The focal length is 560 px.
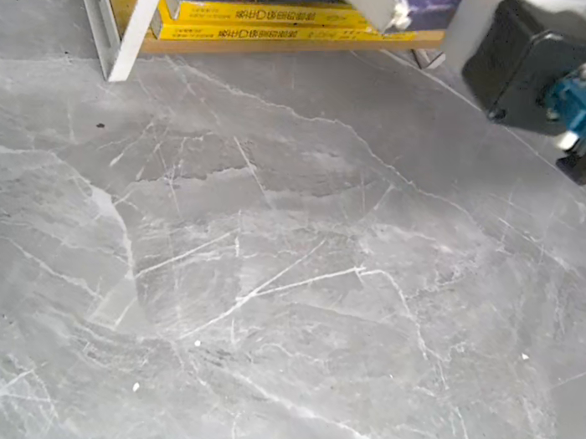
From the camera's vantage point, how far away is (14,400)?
248 millimetres

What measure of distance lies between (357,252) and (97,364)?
184 mm

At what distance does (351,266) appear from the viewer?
0.38 m

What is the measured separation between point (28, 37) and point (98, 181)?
9.3 cm

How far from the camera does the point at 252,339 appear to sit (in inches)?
12.69

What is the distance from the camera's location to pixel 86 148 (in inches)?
12.09

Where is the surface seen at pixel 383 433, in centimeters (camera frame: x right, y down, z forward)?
(5.1, 11.8, 34.6)

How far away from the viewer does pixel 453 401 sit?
383mm

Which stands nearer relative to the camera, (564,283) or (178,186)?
(178,186)

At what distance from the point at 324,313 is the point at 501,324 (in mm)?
154

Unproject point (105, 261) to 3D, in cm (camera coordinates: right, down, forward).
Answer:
(-10.2, 2.1, 29.2)

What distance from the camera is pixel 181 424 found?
285mm

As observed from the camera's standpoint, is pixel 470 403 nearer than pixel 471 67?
No

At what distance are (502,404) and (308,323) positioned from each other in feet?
0.52

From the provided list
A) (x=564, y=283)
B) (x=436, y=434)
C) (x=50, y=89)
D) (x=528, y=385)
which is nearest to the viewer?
(x=50, y=89)

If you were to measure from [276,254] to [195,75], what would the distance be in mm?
123

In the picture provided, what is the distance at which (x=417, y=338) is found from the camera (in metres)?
0.39

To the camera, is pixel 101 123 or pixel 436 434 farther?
pixel 436 434

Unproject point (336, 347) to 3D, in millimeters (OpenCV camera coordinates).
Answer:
(24, 72, 350)

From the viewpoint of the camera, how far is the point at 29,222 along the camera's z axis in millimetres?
278

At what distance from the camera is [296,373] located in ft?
1.08

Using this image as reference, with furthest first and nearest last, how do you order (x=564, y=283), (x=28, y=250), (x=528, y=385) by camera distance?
(x=564, y=283) > (x=528, y=385) > (x=28, y=250)

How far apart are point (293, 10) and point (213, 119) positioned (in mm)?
82
